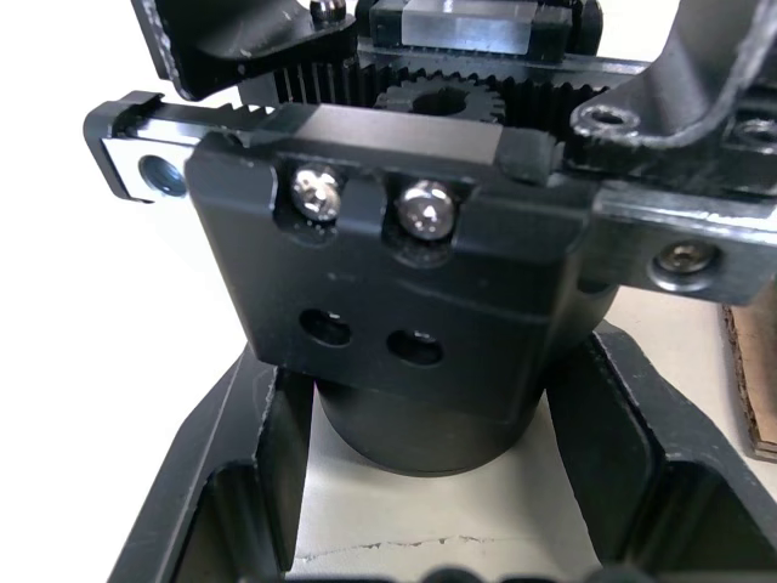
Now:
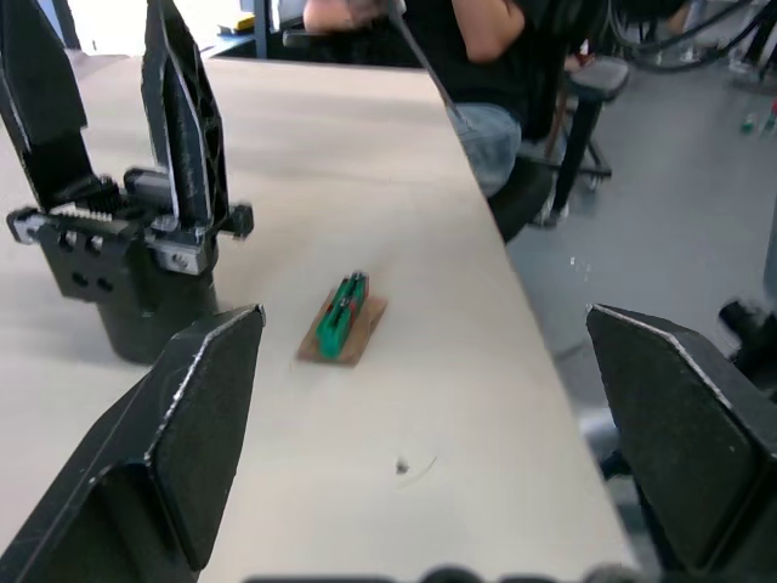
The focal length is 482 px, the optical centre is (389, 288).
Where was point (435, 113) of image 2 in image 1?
out of view
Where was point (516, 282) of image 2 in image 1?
out of view
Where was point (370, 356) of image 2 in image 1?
out of view
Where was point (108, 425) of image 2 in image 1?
on the gripper
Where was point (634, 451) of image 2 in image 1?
on the gripper
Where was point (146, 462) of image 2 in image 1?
on the gripper
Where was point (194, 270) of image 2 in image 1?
[732, 289]
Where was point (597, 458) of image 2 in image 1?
out of view
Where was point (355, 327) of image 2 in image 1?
out of view
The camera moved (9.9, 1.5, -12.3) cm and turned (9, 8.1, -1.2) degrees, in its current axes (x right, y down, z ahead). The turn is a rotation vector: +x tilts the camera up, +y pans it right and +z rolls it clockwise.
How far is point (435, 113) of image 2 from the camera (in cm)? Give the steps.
Match in image 1: out of view, so can't triangulate
Depth ~ 50.7 cm
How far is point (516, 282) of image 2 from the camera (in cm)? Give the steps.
Match in image 1: out of view, so can't triangulate
Depth ~ 27.6 cm
